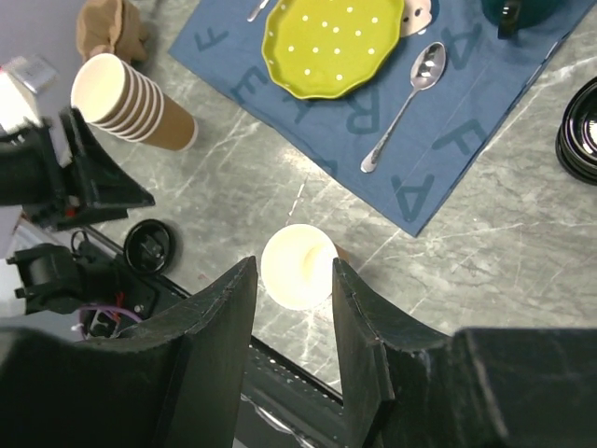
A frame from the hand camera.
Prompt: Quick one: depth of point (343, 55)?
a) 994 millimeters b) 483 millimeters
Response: b

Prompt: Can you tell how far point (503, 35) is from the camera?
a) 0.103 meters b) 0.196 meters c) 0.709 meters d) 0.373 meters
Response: d

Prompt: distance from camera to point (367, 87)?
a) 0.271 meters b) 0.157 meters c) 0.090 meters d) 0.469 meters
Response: d

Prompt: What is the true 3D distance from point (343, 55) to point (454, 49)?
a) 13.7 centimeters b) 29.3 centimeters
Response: a

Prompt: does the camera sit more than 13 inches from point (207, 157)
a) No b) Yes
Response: b

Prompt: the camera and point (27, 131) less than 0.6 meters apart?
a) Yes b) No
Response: a

